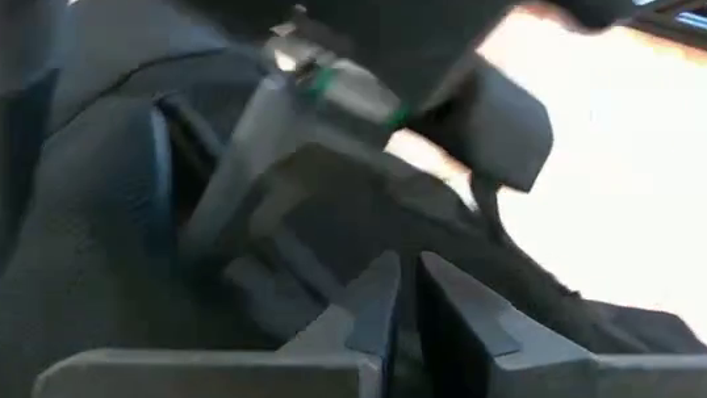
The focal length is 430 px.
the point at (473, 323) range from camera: 2.7 in
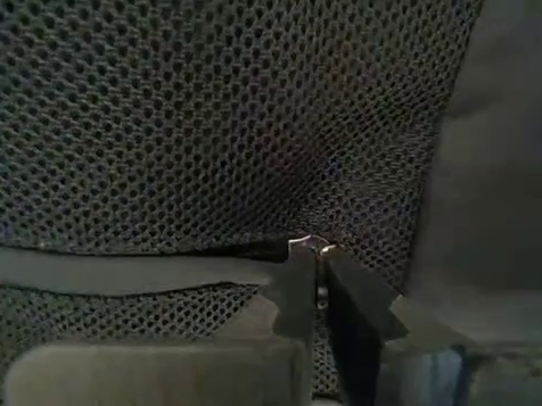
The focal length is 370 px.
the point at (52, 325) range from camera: 4.3 in
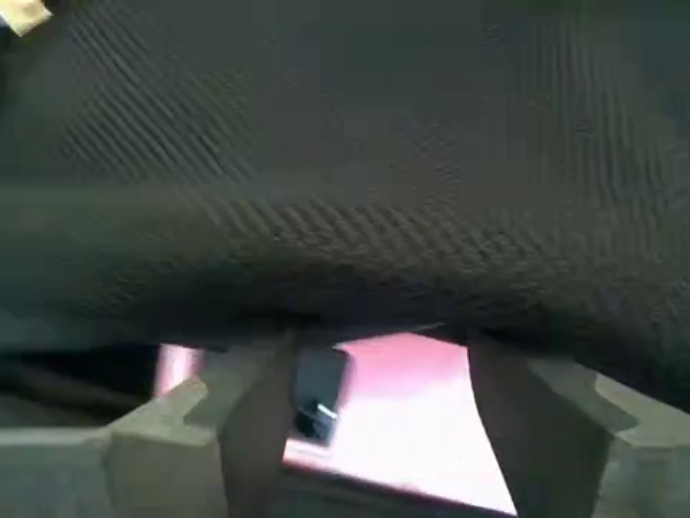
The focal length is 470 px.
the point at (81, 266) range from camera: 3.4 in
